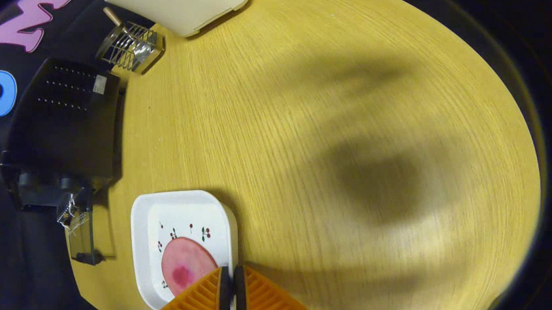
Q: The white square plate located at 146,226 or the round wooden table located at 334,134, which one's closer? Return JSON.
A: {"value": "round wooden table"}
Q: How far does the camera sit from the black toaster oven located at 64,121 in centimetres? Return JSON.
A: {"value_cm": 19.1}
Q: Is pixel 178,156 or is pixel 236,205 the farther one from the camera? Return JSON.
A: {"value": "pixel 178,156"}
